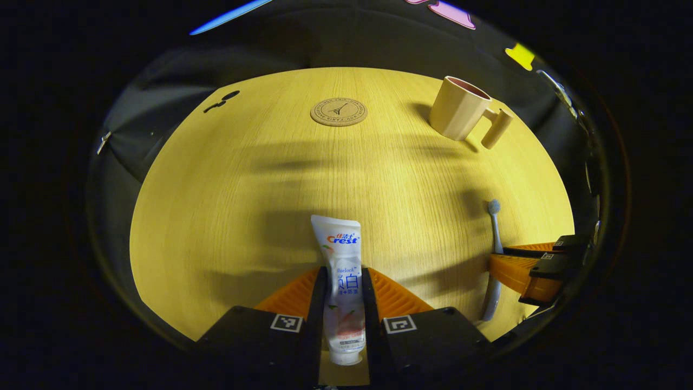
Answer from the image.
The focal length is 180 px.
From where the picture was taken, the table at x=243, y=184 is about 0.18 m away.
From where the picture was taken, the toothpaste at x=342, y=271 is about 0.12 m away.
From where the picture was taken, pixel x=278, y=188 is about 0.18 m away.
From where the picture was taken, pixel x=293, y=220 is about 0.16 m away.
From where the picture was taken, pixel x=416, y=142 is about 0.22 m away.
